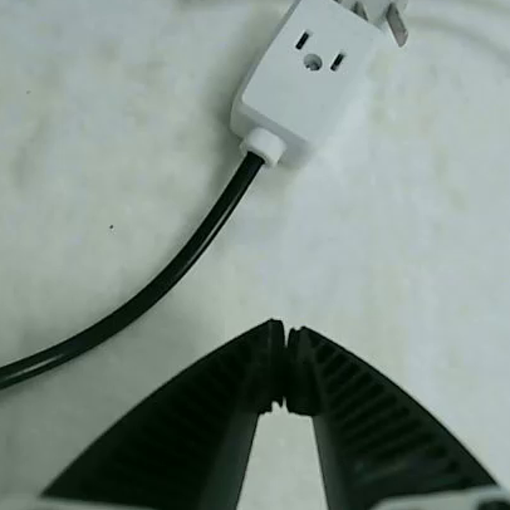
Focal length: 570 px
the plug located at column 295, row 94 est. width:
27 millimeters.
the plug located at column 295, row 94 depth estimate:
160 millimeters.
